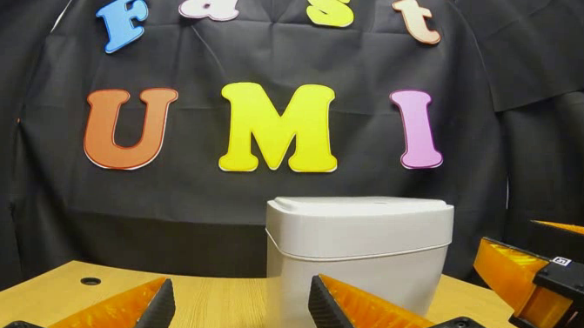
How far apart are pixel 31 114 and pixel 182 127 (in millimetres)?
538

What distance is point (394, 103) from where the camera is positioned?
0.860 metres

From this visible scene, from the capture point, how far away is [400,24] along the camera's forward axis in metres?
0.925

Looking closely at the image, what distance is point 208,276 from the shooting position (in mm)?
694

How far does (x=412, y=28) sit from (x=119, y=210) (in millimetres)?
1276

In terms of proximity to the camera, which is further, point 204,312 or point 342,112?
point 342,112

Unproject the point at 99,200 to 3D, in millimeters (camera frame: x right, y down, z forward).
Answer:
(-545, 121, 652)

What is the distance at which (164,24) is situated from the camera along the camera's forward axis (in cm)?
78.5

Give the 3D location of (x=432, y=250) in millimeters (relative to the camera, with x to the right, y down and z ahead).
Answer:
(146, 96, 243)

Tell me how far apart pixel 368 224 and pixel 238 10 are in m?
0.940

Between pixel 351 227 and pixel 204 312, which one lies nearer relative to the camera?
pixel 351 227

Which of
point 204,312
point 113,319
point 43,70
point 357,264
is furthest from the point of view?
point 43,70

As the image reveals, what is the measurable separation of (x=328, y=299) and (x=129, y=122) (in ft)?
2.668

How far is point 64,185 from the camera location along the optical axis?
0.627m

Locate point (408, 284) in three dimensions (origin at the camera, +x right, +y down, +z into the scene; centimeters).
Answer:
(12.1, 13.3, 23.6)

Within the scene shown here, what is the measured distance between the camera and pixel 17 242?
517mm

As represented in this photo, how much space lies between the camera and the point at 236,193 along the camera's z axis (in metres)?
0.738

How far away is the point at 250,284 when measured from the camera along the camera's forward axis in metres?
0.651

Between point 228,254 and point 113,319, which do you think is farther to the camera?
point 228,254

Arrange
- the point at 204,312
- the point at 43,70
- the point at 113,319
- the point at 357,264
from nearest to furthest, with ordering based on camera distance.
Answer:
1. the point at 113,319
2. the point at 357,264
3. the point at 204,312
4. the point at 43,70

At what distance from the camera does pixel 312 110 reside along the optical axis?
2.664ft

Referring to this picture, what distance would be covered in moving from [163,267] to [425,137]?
92.9cm

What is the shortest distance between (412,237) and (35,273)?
40.17 inches
